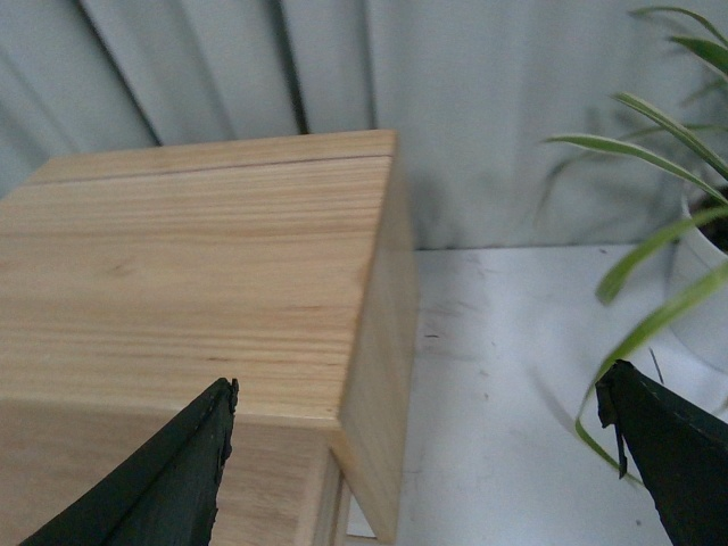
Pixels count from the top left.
[request] What is the depth value of point column 85, row 75?
A. 16 inches
B. 27 inches
[reply] A
[request] How far from point column 375, row 207 is point column 295, row 94?
A. 7 inches
B. 2 inches
C. 3 inches
[reply] A
[request] I'd like the distance from the camera to point column 375, row 207.
A. 7 inches
B. 4 inches
C. 2 inches
D. 12 inches
[reply] D
[request] I want to know how far point column 295, row 94 is from the camera.
A. 42 inches
B. 16 inches
C. 26 inches
D. 10 inches
[reply] B
[request] Next, the distance between point column 206, row 142 and point column 647, row 43.
A. 15 inches
B. 9 inches
[reply] A
[request] Distance of point column 109, row 200 from the lens?
A. 28 inches
B. 52 inches
C. 15 inches
[reply] C
